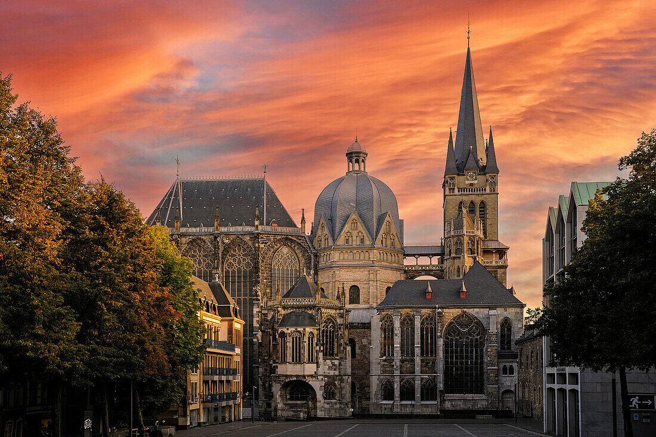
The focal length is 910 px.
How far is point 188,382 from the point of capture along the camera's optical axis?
7206 cm

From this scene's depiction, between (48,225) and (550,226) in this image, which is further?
(550,226)

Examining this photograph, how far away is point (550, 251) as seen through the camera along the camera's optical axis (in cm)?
6612

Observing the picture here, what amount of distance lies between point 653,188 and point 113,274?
964 inches

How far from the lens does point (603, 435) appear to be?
5103cm

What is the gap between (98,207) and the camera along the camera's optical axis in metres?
45.3

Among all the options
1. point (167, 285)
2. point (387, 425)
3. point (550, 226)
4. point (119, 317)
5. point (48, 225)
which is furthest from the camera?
point (387, 425)

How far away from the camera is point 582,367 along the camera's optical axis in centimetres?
4697

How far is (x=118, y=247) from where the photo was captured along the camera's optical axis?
1762 inches

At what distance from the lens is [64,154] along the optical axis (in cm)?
4216

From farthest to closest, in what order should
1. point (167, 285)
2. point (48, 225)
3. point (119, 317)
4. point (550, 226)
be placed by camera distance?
point (550, 226), point (167, 285), point (119, 317), point (48, 225)

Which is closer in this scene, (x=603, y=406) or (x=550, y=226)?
(x=603, y=406)

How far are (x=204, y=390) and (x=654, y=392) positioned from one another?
40.6 meters

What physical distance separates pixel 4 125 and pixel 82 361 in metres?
11.4

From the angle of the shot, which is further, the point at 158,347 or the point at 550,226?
the point at 550,226

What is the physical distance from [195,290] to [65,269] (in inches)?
876

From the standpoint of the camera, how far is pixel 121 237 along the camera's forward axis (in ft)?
149

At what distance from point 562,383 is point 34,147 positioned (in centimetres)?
3590

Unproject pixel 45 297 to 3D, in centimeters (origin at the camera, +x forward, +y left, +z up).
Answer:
(3716, 1154, -322)

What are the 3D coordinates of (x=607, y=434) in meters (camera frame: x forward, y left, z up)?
(51.00, -15.67, -12.07)

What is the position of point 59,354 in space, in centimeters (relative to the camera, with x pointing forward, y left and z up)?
(3884, 1145, -581)

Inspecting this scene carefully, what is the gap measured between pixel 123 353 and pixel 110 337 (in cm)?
132

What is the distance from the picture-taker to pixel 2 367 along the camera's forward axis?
116 feet
